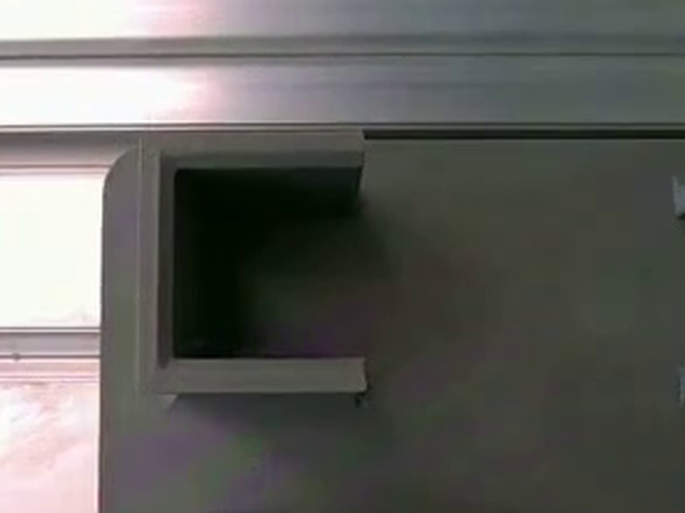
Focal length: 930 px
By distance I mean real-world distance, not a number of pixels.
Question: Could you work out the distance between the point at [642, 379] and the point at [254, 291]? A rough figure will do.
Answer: 74 mm.

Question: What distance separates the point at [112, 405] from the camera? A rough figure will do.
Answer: 168 mm.

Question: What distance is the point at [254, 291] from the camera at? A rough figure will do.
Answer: 173 mm.

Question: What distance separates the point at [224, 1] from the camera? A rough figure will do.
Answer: 188 mm.

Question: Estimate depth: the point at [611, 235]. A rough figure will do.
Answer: 176 mm.

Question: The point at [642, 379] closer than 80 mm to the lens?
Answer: No.

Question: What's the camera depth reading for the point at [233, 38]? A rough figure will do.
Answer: 186 mm.

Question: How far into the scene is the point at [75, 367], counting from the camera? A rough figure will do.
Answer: 177 mm.

